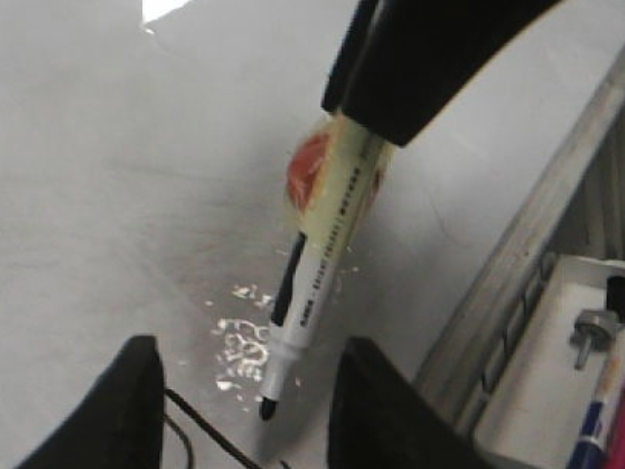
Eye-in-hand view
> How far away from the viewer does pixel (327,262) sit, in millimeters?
228 mm
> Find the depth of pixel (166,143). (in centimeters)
29.2 cm
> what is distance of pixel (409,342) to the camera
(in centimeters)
30.7 cm
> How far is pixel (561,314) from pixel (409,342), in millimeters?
290 mm
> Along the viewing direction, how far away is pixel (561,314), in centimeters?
56.2 cm
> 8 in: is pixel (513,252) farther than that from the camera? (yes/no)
yes
